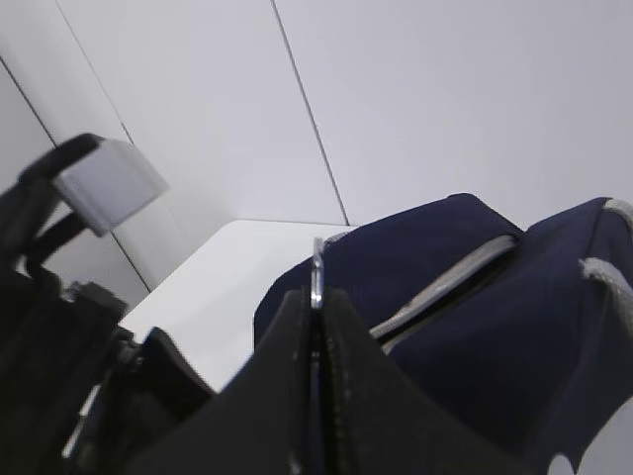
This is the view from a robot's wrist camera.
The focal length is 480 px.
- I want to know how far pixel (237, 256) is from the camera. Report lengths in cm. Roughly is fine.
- 76 cm
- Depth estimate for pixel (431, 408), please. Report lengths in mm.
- 72 mm
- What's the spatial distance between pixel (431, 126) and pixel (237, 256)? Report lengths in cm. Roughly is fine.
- 37 cm
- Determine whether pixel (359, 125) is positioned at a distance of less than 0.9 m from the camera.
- yes
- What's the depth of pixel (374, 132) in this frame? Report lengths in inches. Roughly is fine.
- 23 in
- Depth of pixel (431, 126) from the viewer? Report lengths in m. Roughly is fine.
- 0.55 m
